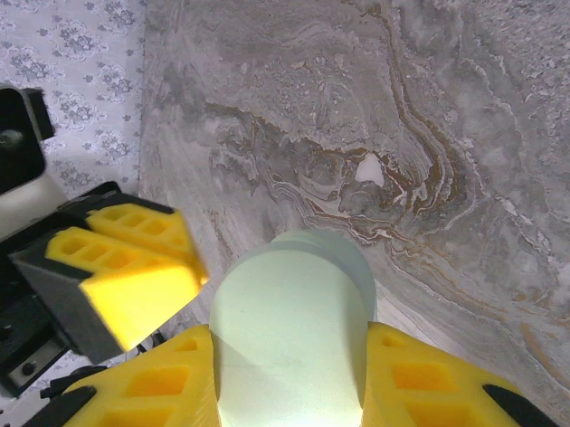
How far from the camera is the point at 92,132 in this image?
0.626 meters

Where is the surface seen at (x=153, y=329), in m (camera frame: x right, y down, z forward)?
(-0.051, 0.045, 0.136)

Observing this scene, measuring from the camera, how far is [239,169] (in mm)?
332

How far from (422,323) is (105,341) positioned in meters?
0.148

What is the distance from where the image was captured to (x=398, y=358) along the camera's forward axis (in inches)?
2.86

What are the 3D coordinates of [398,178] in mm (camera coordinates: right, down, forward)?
(61, -19, 189)

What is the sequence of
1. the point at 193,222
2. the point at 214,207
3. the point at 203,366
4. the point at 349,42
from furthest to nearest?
the point at 193,222 → the point at 214,207 → the point at 349,42 → the point at 203,366

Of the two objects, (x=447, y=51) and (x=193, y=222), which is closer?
(x=447, y=51)

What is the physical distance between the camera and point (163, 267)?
133 millimetres

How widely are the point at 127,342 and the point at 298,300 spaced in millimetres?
87

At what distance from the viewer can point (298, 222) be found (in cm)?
26.1

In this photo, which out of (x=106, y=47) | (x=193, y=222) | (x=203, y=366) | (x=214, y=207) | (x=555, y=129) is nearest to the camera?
(x=203, y=366)

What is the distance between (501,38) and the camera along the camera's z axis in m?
0.146

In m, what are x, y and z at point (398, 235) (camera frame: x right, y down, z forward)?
(0.061, 0.012, 0.191)

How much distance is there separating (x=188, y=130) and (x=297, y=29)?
0.727 feet

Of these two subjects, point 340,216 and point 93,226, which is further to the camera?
point 340,216

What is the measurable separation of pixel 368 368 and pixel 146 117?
60.5 centimetres

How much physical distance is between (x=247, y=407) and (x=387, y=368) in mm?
36

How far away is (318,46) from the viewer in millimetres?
239

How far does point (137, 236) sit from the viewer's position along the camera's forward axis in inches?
5.85

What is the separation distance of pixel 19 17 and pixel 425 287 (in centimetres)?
68.6

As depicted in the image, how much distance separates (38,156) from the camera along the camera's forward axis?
0.160 metres

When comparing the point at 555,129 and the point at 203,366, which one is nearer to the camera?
the point at 203,366
